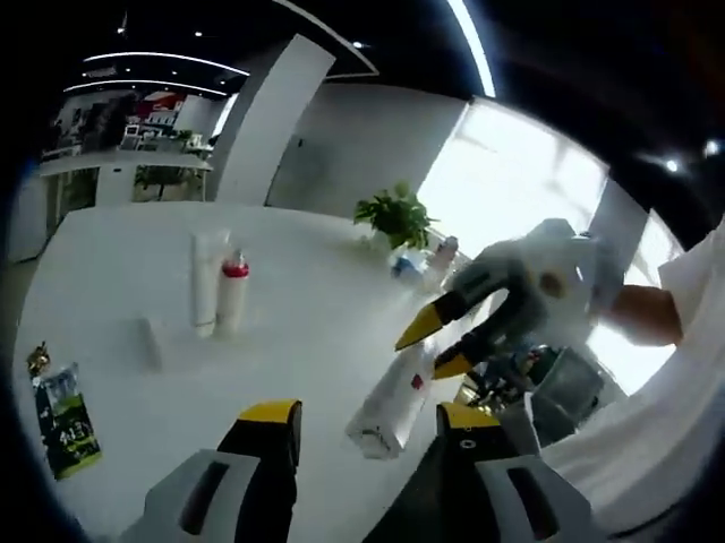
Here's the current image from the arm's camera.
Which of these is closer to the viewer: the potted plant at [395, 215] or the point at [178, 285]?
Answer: point at [178, 285]
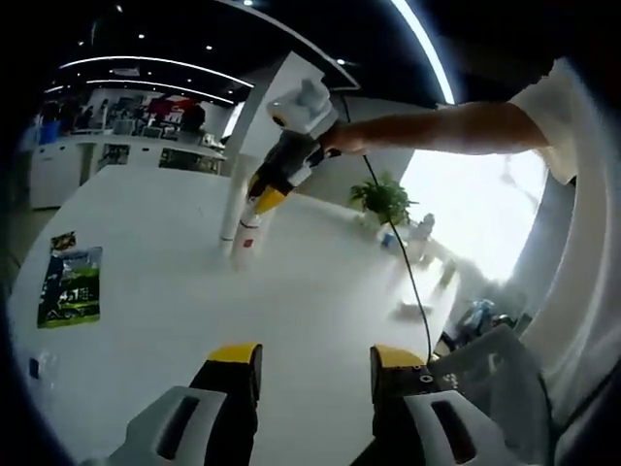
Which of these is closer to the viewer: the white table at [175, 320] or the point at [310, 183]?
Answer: white table at [175, 320]
